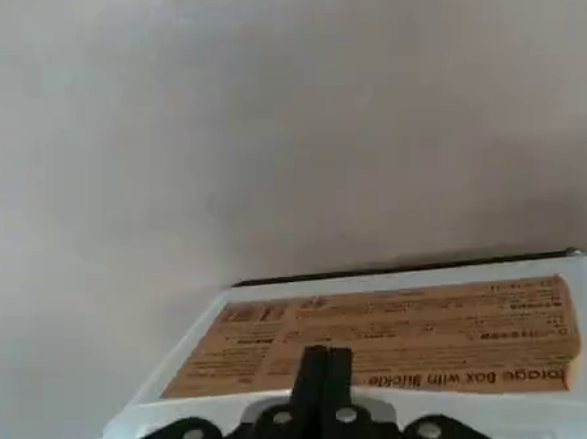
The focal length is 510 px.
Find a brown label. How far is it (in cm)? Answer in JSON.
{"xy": [497, 336], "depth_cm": 17.8}
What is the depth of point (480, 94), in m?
0.20
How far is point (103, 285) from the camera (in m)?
0.29
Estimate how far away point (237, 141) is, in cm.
22.8
